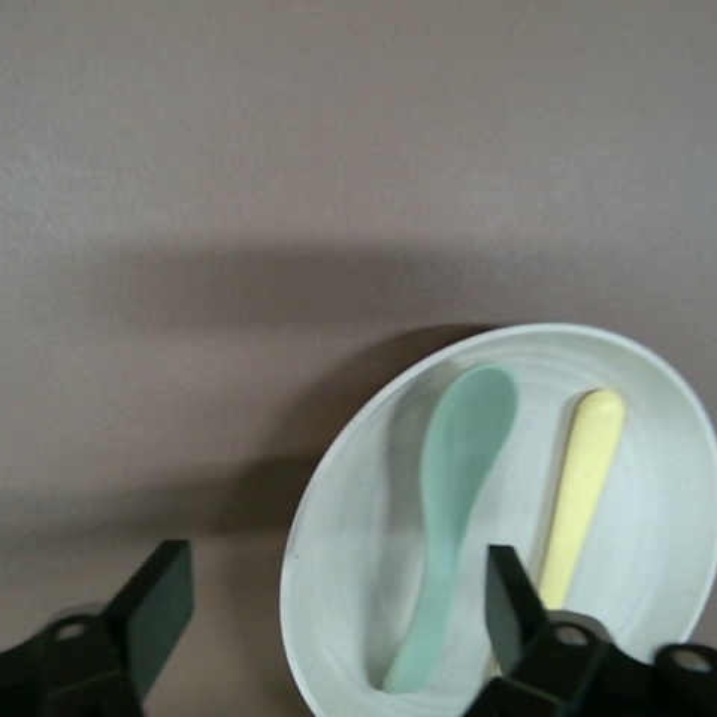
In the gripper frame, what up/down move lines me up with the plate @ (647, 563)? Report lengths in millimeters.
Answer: down 43mm
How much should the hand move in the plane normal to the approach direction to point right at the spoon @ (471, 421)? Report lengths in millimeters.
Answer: right 48mm, then up 35mm
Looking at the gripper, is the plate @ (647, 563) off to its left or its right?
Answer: right
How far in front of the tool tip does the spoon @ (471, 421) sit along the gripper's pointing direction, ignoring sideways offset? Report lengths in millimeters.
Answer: about 64mm
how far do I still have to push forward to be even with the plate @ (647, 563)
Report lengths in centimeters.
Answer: about 10.9cm
